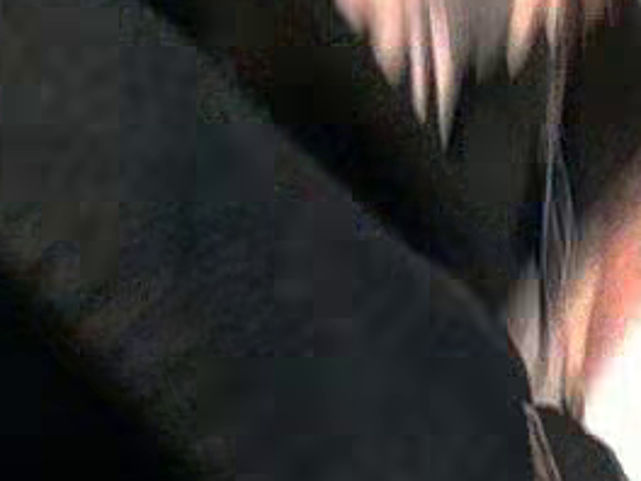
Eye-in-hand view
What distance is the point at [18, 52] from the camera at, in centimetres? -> 7 cm.
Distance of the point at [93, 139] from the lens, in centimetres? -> 7 cm.
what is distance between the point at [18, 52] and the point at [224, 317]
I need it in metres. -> 0.02 m.
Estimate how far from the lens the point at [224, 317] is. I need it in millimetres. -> 64 mm.
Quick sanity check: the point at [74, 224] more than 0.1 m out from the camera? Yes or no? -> No.
